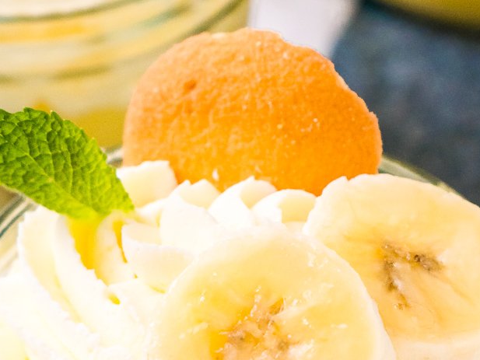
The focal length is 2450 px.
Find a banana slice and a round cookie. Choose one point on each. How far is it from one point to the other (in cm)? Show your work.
Banana slice: pixel (274, 359), depth ≈ 33.0 cm
Round cookie: pixel (250, 114), depth ≈ 35.6 cm
Offset across the image ≈ 3.5 cm
Depth offset = 35.6 - 33.0 = 2.6 cm
Total distance = √(offset across the image² + depth offset²) = √(3.5² + 2.6²) = 4.4 cm
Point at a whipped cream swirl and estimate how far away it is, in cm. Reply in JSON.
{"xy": [103, 342], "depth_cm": 35.0}
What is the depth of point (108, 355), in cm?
34.5
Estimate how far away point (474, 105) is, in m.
0.521
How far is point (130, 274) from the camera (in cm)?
35.9
